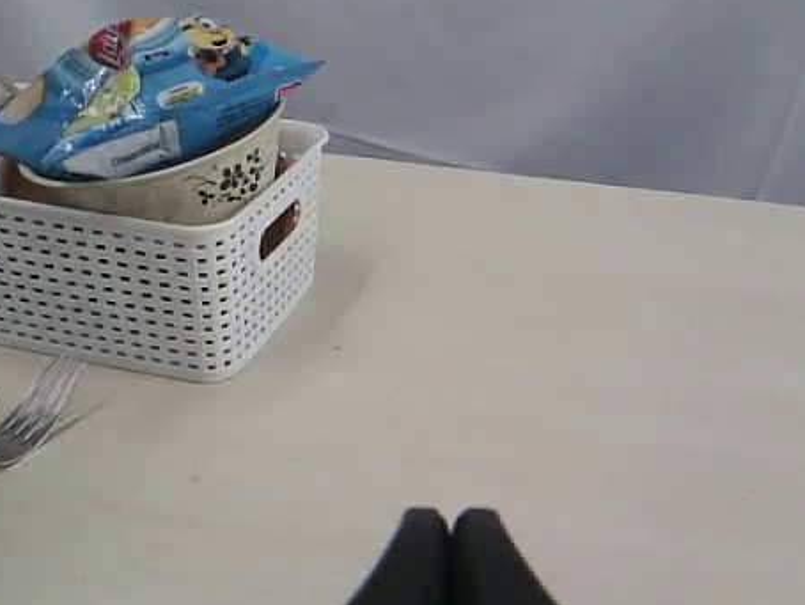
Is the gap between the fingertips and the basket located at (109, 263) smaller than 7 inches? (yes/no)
No.

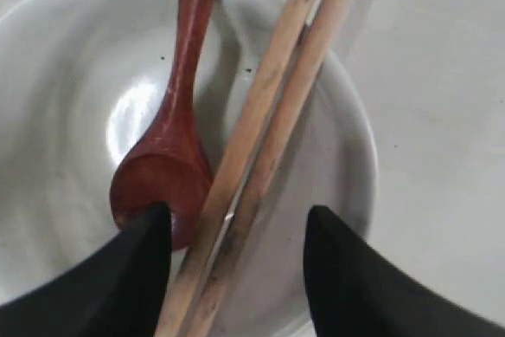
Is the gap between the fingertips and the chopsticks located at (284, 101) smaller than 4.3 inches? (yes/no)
Yes.

